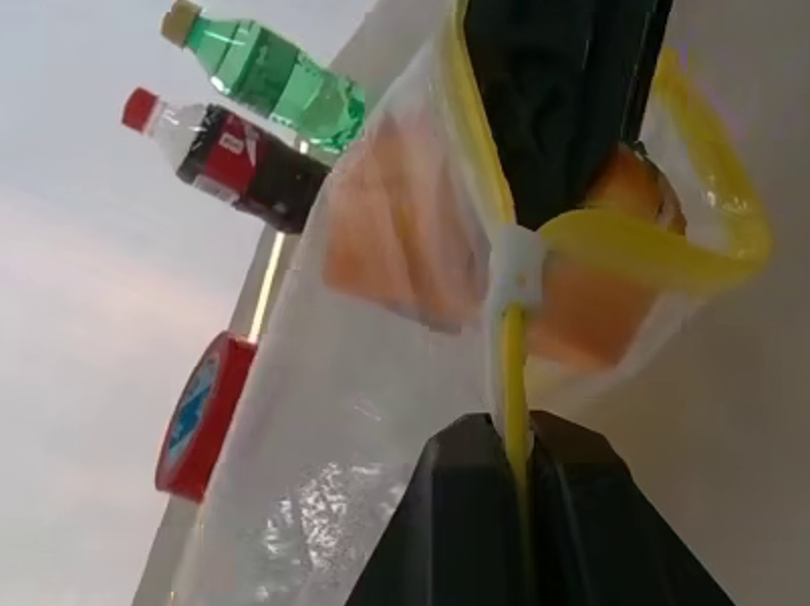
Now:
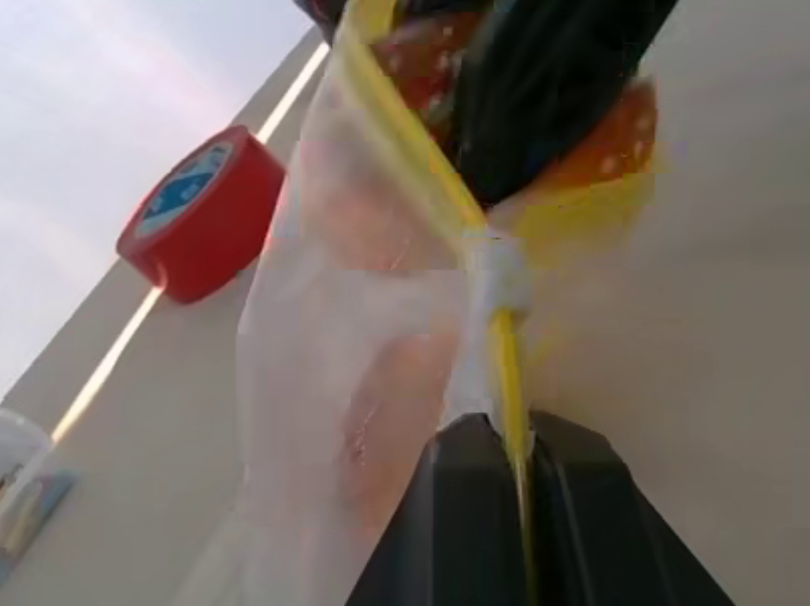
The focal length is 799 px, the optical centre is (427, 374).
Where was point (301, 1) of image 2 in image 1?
[237, 204]
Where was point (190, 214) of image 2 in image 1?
[201, 428]
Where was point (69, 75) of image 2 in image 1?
[85, 342]
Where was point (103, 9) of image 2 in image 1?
[94, 274]
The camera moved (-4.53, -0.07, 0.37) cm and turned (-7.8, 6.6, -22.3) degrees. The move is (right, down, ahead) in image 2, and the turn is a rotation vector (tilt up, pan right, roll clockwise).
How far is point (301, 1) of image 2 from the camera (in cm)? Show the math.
Same point in image 1: (237, 204)
Lens distortion: small
With the camera's turn undone = (237, 204) rotated by (7.8, -6.6, 22.3) degrees = (236, -2)
Shift in x = 236 − 301 = -65 px
Pixels from centre = 236 − 427 = -191 px
Depth = (focal length × move right − pixels from centre × move ahead) / shift = (799 × (-4.53) − (-191) × 0.37) / (-65) = (-3619.47 − (-70.67)) / (-65) = -3548.8 / (-65) = 54.6 cm
